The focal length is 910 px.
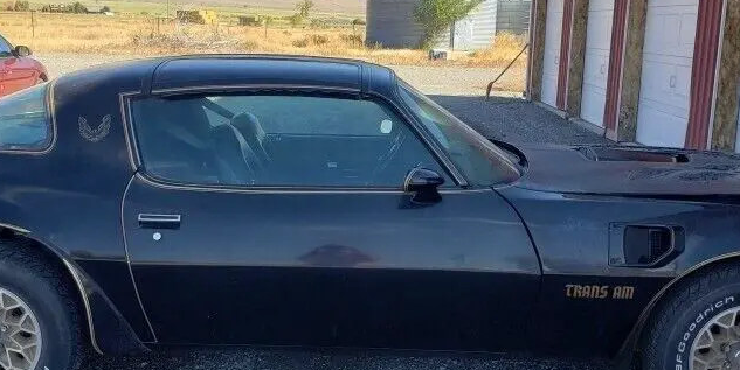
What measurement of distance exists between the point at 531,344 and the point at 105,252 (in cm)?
168

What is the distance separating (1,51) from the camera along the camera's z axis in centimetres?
950

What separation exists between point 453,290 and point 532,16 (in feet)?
49.1

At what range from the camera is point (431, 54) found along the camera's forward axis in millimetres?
33454

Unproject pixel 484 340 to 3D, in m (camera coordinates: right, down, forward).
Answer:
(0.45, 0.61, 3.54)

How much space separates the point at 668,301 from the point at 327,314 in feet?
4.28

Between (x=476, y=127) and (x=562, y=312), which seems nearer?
(x=562, y=312)

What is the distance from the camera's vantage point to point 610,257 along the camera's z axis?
3435 mm

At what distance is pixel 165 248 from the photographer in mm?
3460

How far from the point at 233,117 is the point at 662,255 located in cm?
185

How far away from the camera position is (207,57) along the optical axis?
4.13 m

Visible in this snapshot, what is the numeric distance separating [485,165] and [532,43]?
14.5m

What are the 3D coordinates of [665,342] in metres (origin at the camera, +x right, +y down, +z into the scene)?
(1.13, 0.60, 3.45)

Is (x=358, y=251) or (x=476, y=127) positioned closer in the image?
(x=358, y=251)

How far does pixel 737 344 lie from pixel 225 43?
122 ft

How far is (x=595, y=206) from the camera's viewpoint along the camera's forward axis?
3.48 meters

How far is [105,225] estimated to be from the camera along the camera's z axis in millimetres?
3465

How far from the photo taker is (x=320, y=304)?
349 centimetres

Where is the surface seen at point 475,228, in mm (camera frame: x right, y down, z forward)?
(398, 164, 3447)

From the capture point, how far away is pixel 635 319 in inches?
137
